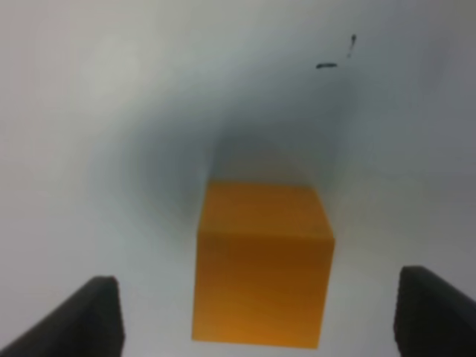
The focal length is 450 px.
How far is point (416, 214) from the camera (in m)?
0.166
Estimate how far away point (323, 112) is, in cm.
15.4
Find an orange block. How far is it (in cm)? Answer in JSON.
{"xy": [265, 248], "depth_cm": 12.9}
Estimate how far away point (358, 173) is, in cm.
16.1
